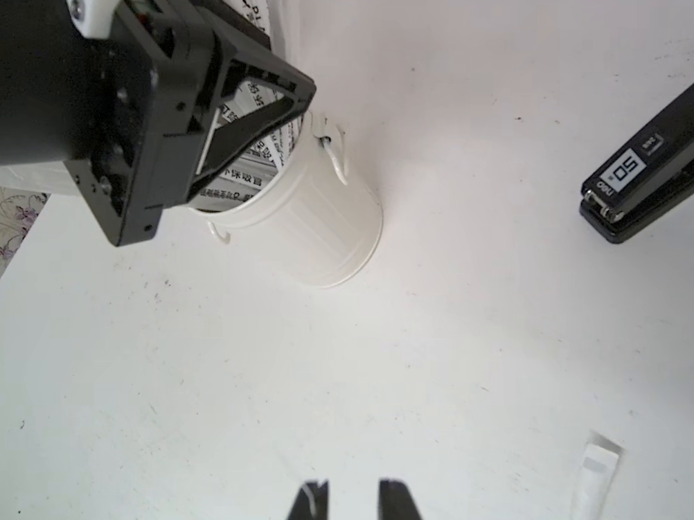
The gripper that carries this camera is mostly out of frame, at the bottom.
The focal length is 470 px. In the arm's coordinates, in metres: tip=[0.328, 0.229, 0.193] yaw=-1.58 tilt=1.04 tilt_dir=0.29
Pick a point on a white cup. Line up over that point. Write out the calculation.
White cup: at (312, 222)
Where the gripper would land: (507, 515)
Gap right in the image: about -0.076 m
Gap up in the image: about 0.141 m
Image right, in the arm's axes = (cos(yaw), sin(yaw)) = (cos(-1.58), sin(-1.58)) = (-0.009, -1.000)
Image up, in the arm's axes = (-sin(yaw), cos(yaw)) = (1.000, -0.009)
Move = gap right * image right + gap up * image up = -0.076 * (-0.009, -1.000) + 0.141 * (1.000, -0.009) = (0.142, 0.075) m
Goal = tip + move = (0.328, 0.229) + (0.142, 0.075) = (0.470, 0.304) m
Distance to move = sqrt(0.142^2 + 0.075^2) = 0.161 m
Lined up before the move (within 0.02 m)? 0.161 >= 0.02, so no
